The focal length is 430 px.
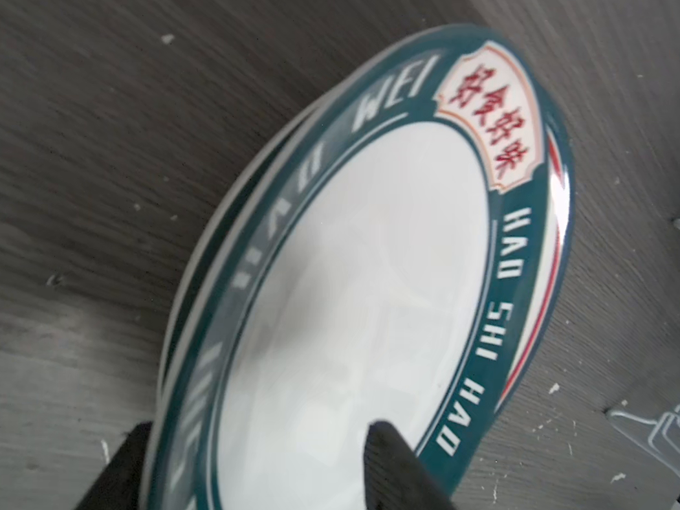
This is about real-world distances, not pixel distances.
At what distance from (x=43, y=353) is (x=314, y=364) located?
80mm

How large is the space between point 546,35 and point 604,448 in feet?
1.164

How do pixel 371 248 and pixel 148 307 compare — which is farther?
pixel 371 248

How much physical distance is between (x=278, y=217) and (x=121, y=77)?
0.053 meters

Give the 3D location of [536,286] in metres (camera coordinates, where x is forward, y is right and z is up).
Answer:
(0.196, 0.076, -0.010)

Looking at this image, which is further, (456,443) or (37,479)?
(456,443)

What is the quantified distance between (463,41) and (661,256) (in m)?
0.306

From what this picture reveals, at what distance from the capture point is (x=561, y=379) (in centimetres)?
32.1

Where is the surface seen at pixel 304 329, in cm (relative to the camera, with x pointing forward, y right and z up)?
(13.7, -1.2, -2.1)

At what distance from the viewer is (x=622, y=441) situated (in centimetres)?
45.2

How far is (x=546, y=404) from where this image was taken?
1.053 feet

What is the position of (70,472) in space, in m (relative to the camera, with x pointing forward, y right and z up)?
(0.124, -0.081, -0.061)

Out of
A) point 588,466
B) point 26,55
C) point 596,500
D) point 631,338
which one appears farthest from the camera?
point 596,500

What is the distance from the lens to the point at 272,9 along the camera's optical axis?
4.37 inches

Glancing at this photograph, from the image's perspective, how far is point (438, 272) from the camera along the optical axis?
168 mm

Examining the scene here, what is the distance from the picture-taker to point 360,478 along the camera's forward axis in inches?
6.63

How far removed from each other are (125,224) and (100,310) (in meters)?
0.024

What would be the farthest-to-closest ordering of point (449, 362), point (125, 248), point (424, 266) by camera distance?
point (449, 362) → point (424, 266) → point (125, 248)

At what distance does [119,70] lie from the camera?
92 mm

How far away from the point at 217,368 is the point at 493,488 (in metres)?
0.291

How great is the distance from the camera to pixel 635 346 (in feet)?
1.264

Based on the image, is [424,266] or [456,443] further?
[456,443]

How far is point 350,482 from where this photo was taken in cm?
16.5
